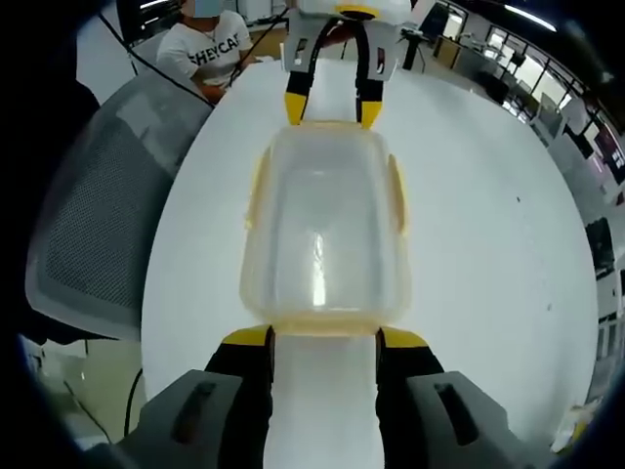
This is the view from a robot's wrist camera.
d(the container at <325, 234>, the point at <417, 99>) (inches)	16.1
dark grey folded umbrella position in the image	not in frame
